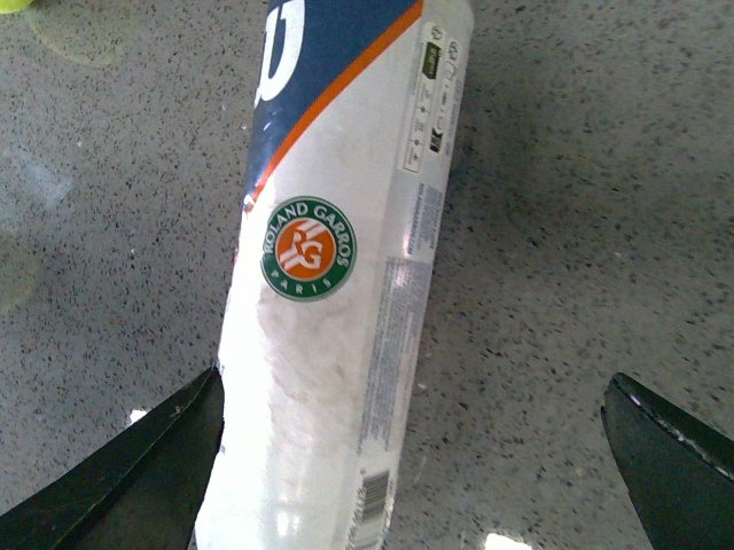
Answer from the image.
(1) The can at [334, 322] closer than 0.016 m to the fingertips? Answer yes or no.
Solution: No.
